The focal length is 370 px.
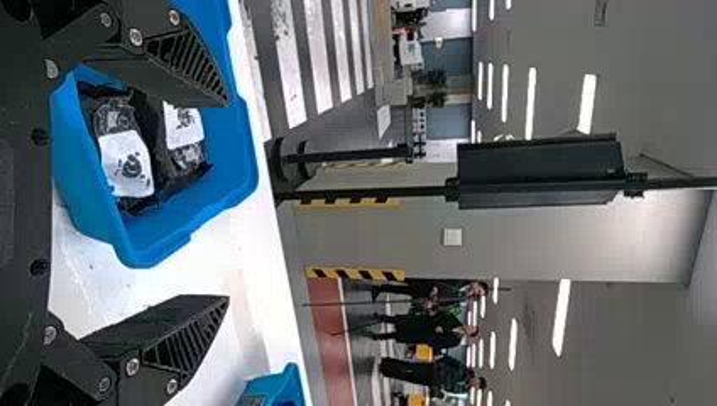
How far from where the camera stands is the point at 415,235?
8.838ft

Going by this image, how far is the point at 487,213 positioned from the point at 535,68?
4.580 meters

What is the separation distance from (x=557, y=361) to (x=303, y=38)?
4964 mm

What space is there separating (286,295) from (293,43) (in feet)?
8.369

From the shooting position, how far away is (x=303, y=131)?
10.085ft

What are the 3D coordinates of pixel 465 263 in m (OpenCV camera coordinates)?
(0.789, 0.454, 2.698)

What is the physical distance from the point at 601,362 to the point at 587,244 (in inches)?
77.34

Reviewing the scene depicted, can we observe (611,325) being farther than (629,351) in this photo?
Yes

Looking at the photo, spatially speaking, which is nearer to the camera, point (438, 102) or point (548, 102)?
point (548, 102)

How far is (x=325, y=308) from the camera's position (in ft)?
11.443

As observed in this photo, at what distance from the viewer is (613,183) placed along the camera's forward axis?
1590mm

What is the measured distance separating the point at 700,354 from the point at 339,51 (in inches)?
161.58

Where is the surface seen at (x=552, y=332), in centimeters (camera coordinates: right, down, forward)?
(271.1, 183.9, 510.0)

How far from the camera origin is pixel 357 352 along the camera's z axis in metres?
4.742

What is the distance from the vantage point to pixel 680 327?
2514mm

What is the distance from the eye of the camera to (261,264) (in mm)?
662

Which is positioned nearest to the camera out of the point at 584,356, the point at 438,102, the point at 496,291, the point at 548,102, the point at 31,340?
the point at 31,340

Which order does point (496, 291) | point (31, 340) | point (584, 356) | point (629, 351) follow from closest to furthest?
point (31, 340), point (629, 351), point (584, 356), point (496, 291)

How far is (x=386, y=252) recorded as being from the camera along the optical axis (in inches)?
109.58

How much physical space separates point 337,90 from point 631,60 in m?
2.798

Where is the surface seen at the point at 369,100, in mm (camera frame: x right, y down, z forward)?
(179, -1711, 6196)

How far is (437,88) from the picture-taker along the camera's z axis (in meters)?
12.278

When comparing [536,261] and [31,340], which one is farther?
[536,261]
